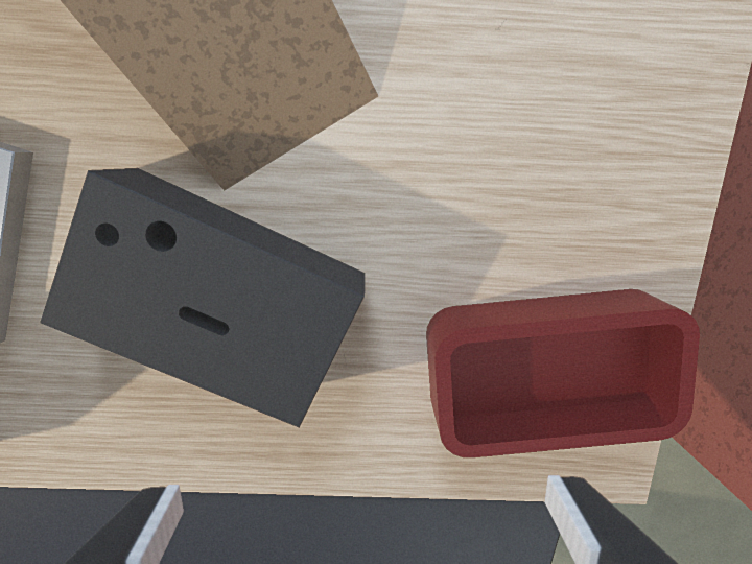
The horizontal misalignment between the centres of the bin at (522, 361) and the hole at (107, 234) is 18 cm.
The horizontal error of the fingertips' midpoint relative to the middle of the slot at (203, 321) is 6 cm.
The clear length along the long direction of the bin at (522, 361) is 9 cm.
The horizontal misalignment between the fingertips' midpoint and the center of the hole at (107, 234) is 10 cm.
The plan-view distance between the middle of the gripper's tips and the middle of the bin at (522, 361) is 8 cm.
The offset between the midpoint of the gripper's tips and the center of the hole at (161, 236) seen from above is 8 cm.
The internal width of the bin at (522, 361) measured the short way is 4 cm.
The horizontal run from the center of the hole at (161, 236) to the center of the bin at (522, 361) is 16 cm.
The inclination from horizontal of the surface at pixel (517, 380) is 0°.
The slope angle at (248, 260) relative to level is 0°.
